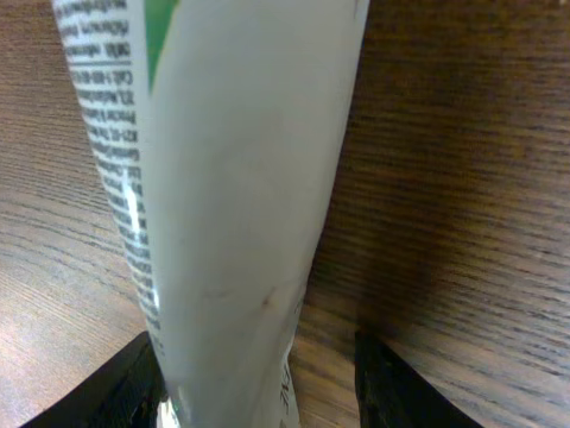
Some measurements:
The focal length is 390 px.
Prompt: Estimate the camera's range to the spot at pixel (x=439, y=130). [cm]
Response: 7.5

Prompt: As seen in the photo, which lies farther from the camera: the spot at pixel (x=457, y=344) or the spot at pixel (x=314, y=410)?
Response: spot at pixel (x=314, y=410)

Prompt: Tell me how far into the scene the spot at pixel (x=521, y=367) sits, measured from the camera. [cm]
Response: 8.3

Prompt: Give me the range from the camera to the spot at pixel (x=386, y=323). [cm]
Response: 9.4

Prompt: What's the depth to the spot at pixel (x=386, y=241), in cm?
Response: 8.7

Prompt: what depth is the spot at pixel (x=128, y=347) at
[cm]
Response: 8.0

